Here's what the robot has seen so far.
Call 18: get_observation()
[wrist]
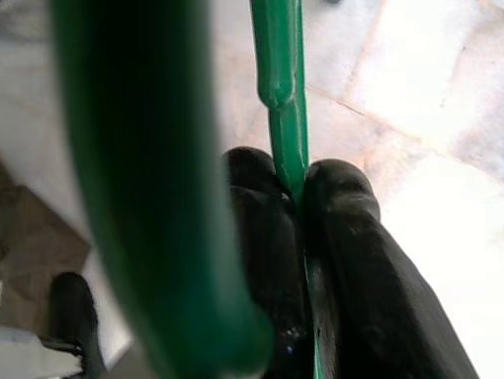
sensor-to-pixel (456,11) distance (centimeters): 65
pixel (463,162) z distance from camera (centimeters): 64
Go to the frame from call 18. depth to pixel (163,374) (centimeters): 7
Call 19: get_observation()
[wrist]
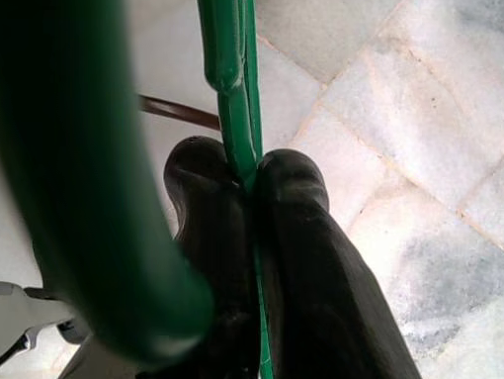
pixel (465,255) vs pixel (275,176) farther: pixel (465,255)
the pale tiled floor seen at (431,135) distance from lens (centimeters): 64
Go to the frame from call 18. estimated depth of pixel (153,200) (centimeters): 6
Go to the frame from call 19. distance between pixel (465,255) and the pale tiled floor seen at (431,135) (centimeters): 19
